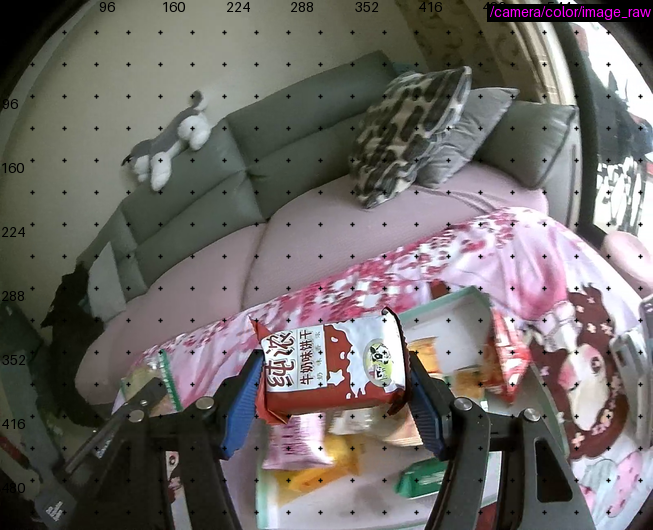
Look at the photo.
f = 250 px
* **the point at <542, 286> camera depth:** 245 millimeters.
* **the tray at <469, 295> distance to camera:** 278 millimeters.
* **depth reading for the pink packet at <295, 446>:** 177 millimeters.
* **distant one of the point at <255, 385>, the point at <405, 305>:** The point at <405, 305>.
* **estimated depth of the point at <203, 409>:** 67 millimeters.
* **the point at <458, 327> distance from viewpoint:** 272 millimeters.
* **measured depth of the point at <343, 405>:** 94 millimeters.
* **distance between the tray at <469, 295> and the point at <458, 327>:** 43 millimeters.
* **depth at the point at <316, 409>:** 97 millimeters.
